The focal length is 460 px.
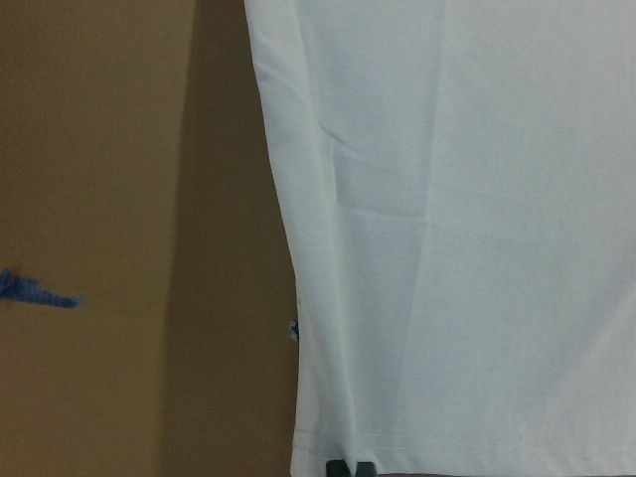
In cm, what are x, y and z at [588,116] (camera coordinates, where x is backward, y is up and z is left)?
(-30.7, 8.3, -18.0)

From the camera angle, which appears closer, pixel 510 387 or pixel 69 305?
pixel 69 305

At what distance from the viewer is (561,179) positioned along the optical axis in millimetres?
296

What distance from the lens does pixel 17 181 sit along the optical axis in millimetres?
203

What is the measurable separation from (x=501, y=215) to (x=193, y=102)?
188 millimetres

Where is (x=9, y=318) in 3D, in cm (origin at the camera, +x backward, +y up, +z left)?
(-19.9, -3.3, 13.3)

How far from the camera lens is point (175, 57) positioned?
228mm

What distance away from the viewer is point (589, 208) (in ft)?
0.99

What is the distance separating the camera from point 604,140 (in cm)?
31.0

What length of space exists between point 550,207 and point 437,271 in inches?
3.62

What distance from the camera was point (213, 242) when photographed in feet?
0.74

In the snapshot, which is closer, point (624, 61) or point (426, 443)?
point (426, 443)

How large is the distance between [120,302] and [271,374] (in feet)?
0.26

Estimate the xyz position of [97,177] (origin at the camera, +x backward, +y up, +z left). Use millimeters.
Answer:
(-213, 30, 102)

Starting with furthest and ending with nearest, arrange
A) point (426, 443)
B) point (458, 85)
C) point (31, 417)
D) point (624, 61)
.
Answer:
point (624, 61), point (458, 85), point (426, 443), point (31, 417)

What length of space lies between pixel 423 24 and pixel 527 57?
0.07m

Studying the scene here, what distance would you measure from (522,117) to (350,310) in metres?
0.17

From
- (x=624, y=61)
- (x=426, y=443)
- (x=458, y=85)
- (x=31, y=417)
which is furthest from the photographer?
(x=624, y=61)

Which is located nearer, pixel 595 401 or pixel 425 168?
pixel 425 168

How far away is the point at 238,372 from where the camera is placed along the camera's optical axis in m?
0.23

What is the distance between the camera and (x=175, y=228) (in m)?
0.22

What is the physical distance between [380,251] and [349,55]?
0.362ft

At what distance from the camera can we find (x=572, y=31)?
0.31 meters
